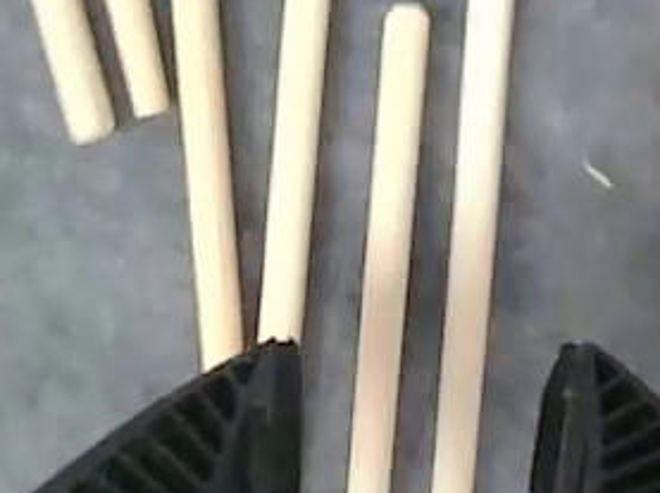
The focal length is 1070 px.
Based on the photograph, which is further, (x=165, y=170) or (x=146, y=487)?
(x=165, y=170)

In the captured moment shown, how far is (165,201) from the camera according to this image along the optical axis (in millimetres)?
145

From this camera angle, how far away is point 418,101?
5.32 inches

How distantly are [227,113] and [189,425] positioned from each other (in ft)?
0.149

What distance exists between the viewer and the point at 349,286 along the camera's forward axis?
0.480ft

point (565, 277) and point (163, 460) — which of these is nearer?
point (163, 460)

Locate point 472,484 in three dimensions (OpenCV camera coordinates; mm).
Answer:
(20, 32, 147)

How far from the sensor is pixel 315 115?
13.9 cm

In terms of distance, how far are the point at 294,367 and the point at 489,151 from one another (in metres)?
0.038

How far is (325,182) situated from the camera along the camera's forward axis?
14.3 centimetres

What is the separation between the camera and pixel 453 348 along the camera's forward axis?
0.470 ft

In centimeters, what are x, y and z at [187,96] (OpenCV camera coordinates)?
(-1.8, -1.9, 13.7)

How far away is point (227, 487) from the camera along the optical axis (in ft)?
0.358

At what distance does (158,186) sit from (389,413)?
1.70 inches

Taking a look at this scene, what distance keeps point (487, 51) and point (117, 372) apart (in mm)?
66

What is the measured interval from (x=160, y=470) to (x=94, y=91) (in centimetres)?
5.2

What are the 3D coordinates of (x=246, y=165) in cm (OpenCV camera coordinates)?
(-1.1, -1.1, 14.3)

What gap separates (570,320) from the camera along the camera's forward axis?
0.146m

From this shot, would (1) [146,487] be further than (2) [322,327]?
No

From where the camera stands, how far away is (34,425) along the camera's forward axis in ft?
0.499

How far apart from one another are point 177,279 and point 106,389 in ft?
0.061
